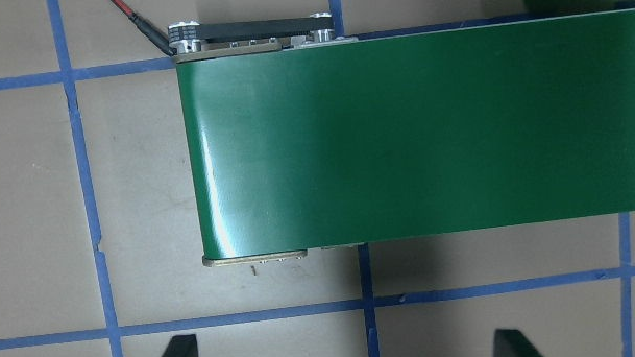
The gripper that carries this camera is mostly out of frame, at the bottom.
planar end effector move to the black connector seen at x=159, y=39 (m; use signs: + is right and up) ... (-0.138, 0.139)
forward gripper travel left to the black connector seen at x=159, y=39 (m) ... 0.268
